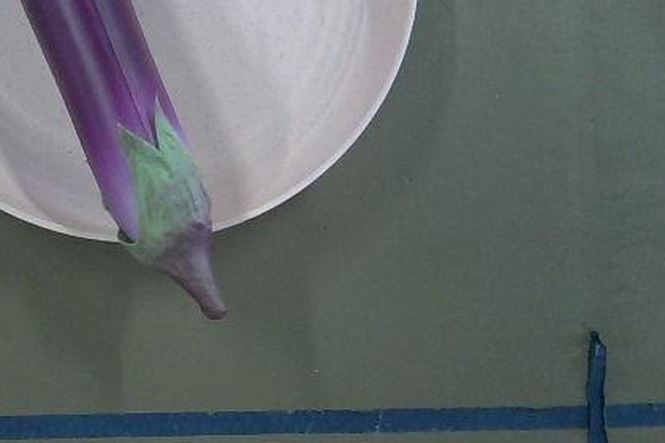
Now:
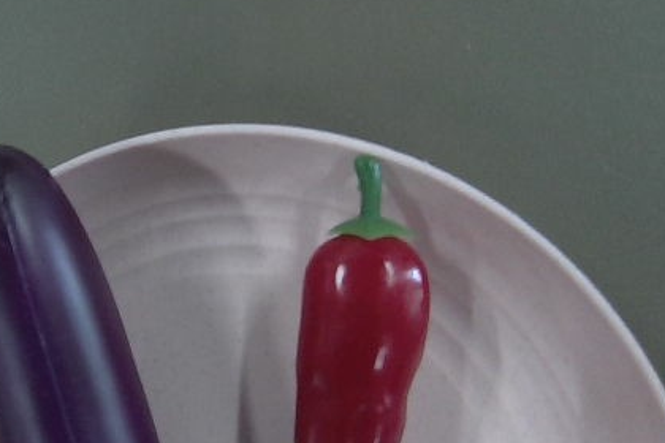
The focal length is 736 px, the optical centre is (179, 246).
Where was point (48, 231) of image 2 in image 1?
out of view
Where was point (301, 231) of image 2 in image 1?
out of view
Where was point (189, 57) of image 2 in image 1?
out of view
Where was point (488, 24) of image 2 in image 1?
out of view
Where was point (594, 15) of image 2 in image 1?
out of view
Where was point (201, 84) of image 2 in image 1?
out of view
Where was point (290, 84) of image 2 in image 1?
out of view
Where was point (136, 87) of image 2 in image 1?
out of view
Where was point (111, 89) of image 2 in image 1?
out of view
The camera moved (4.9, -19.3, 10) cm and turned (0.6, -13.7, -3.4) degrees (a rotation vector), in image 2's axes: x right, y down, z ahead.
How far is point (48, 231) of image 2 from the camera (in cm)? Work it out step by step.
In image 1: out of view, so can't triangulate
Depth by eye ≈ 18.2 cm
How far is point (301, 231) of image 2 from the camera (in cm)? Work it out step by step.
In image 1: out of view, so can't triangulate
Depth by eye ≈ 21.5 cm
